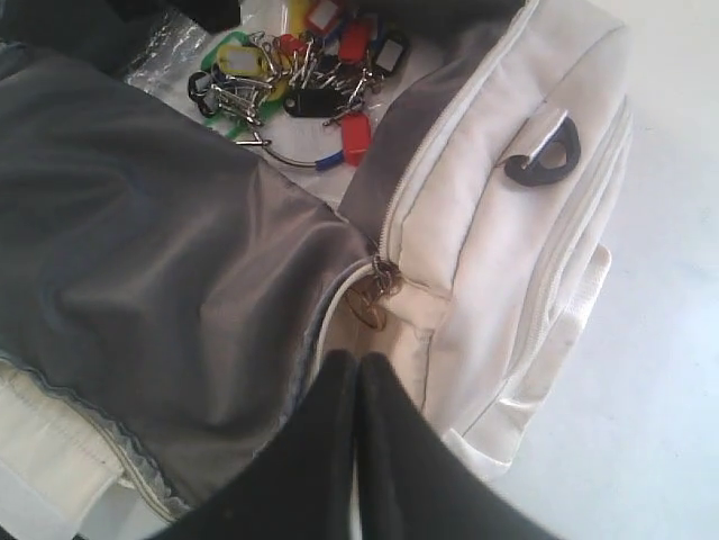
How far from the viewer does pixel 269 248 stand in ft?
1.149

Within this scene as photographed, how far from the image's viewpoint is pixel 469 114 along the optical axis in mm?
282

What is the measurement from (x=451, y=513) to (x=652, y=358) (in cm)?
41.1

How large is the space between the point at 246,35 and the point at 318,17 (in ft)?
0.197

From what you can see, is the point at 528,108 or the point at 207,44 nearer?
the point at 528,108

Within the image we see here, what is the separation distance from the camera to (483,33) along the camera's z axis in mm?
371

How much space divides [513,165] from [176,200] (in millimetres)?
226

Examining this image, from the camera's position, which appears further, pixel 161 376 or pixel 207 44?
pixel 207 44

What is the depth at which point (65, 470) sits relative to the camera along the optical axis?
14.62 inches

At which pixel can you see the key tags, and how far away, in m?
[298, 79], 0.446 m

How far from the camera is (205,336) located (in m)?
0.352

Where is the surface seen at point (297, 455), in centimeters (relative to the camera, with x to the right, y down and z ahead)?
(-0.8, 2.9, 7.7)

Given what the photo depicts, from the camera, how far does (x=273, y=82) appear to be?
444 millimetres

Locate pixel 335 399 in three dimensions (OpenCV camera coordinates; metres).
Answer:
(-0.004, 0.026, 0.093)

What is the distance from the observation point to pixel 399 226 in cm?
26.0

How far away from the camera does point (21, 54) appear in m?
0.388

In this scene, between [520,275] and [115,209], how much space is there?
0.886 feet

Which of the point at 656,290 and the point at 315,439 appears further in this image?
the point at 656,290
